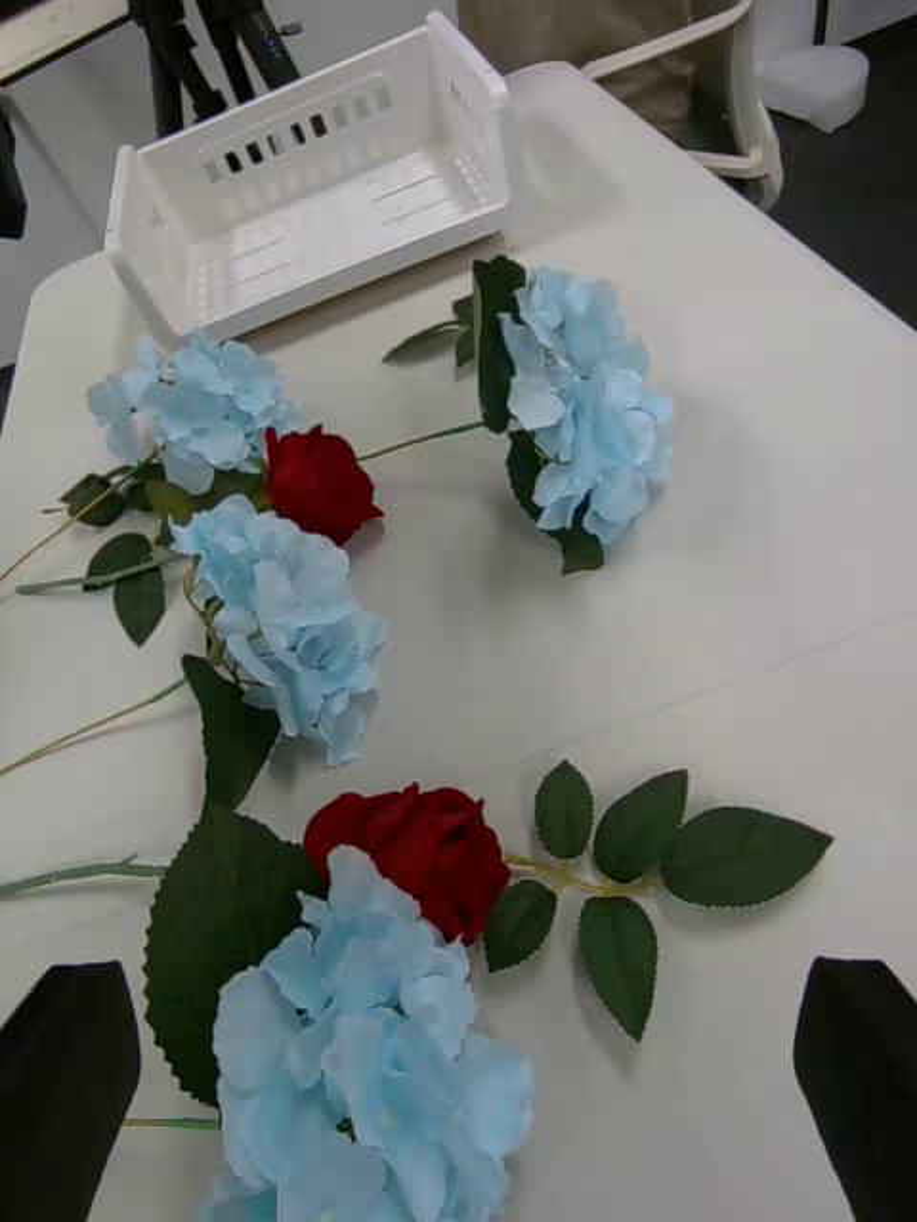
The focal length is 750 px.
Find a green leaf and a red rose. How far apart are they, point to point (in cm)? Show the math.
Green leaf: pixel (721, 854), depth: about 32.5 cm
Red rose: pixel (447, 854), depth: about 32.0 cm
Difference in the image plane: about 11.9 cm
Depth difference = 32.5 - 32.0 = 0.5 cm
Total distance = sqrt(difference in the image plane^2 + depth difference^2) = sqrt(11.9^2 + 0.5^2) = 11.9 cm
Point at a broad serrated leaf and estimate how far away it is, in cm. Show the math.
Pixel: (631, 837)
Edge pixels: (606, 876), (677, 769)
Apparent size = sqrt((677 - 606)^2 + (876 - 769)^2) = 128 px
True size: about 6.0 cm
Depth = focal length * true size / apparent size = 750 * 6.0 / 128 = 35.2 cm
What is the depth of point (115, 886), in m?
0.416
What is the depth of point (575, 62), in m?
0.965
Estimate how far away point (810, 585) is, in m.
0.404
